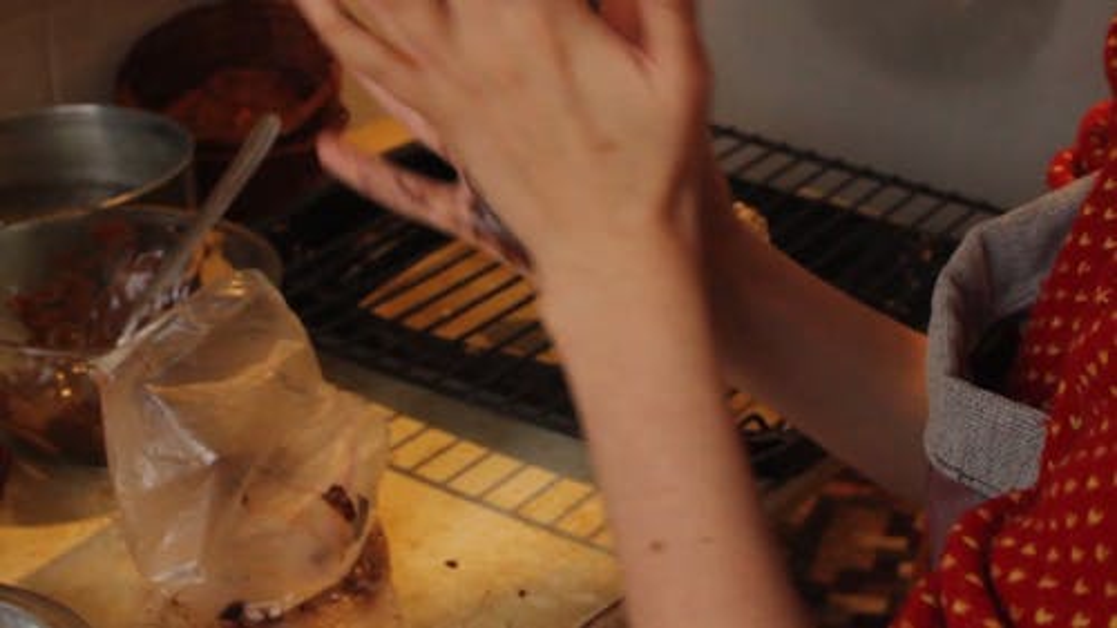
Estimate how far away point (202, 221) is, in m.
1.68
